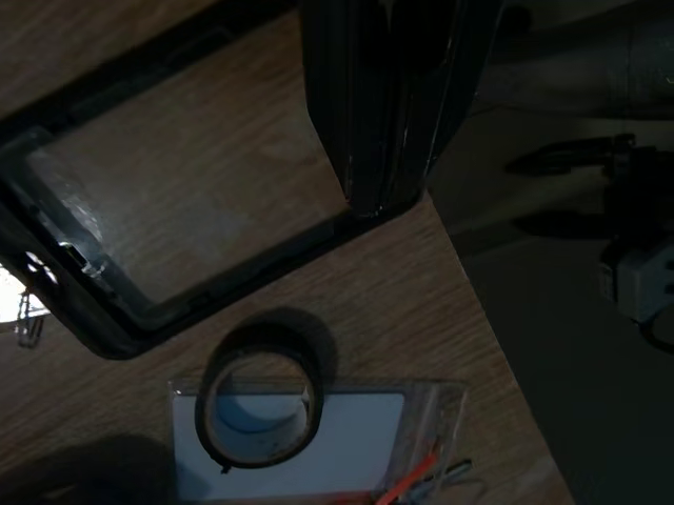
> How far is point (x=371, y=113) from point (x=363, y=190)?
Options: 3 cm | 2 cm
2 cm
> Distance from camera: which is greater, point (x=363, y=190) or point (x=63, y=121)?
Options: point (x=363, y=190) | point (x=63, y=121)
point (x=63, y=121)
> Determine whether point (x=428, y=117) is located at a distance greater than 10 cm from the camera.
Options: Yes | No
No
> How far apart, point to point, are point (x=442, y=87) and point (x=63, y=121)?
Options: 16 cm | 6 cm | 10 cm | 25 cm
10 cm
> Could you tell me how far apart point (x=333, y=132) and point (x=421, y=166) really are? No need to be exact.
2 cm
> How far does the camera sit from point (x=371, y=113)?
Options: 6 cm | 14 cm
6 cm
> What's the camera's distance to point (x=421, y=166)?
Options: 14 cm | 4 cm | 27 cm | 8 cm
8 cm
